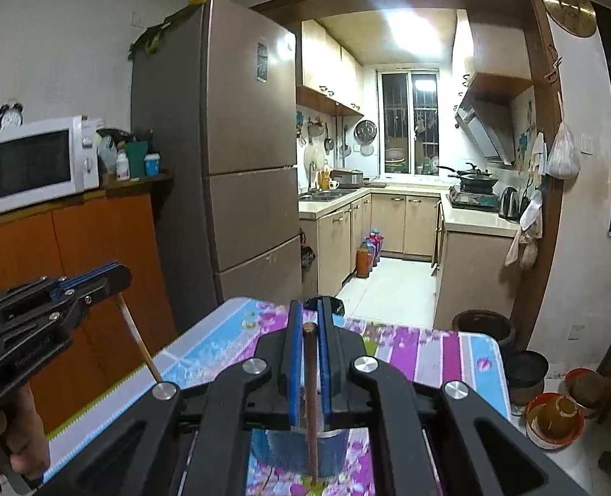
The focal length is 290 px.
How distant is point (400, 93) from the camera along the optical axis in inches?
121.22

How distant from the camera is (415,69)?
9.318ft

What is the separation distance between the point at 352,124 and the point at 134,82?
9.075ft

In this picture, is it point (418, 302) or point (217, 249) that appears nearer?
point (217, 249)

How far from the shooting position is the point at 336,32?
2.096 m

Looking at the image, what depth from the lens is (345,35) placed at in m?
2.166

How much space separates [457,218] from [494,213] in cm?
43.8

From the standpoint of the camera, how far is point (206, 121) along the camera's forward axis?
0.858 m

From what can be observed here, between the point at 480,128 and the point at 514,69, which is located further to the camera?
the point at 480,128

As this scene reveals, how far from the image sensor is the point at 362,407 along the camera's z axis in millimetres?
68

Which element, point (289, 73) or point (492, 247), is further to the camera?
point (492, 247)

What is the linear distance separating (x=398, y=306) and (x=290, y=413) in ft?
7.612

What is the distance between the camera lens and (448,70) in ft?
8.707

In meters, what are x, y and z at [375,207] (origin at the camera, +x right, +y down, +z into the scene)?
(0.768, -0.444, 3.120)

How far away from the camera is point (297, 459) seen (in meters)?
0.320

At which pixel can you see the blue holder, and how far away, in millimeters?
(281, 447), 319 millimeters

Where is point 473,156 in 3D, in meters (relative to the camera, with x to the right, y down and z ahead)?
(1.890, -1.020, 2.755)

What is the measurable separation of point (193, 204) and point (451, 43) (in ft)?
9.028
